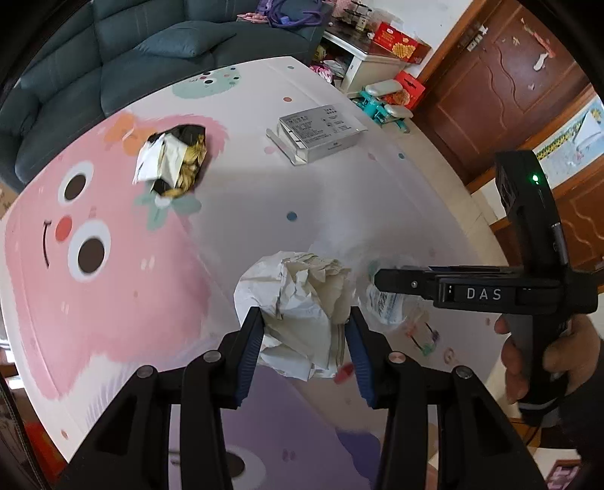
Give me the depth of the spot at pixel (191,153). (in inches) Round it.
7 in.
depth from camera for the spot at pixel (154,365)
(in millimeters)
157 mm.
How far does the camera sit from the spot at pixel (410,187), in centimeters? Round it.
28 cm.
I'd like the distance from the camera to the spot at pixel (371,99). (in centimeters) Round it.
115 cm.
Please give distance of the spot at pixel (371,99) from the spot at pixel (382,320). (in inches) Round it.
57 in.
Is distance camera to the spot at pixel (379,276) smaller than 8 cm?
No.
